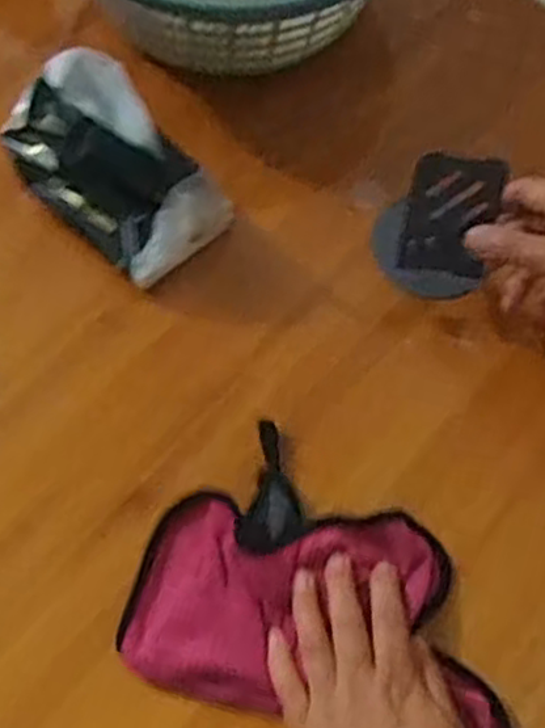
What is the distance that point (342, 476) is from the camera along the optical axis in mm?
579

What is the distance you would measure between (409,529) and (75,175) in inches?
12.90

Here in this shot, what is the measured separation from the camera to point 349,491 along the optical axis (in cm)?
57.7

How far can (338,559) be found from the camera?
20.57 inches

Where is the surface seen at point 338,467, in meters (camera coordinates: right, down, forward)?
(0.043, 0.071, 0.580)

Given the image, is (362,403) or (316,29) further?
(316,29)

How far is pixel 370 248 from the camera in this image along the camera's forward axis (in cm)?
66.5

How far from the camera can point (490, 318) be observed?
2.094 feet

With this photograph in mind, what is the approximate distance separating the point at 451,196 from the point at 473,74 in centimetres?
20.8

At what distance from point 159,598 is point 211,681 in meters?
0.059

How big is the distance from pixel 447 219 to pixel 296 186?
146 mm

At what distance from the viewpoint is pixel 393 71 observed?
74.9cm

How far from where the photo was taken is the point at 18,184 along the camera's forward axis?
665mm

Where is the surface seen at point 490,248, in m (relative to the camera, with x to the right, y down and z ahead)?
(0.136, -0.068, 0.571)

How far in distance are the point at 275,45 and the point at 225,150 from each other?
81 millimetres

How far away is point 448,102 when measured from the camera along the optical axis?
750mm

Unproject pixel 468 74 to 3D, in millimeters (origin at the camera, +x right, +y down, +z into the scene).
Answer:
(157, -227, 751)

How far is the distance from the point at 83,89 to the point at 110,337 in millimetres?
160

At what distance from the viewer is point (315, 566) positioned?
536mm
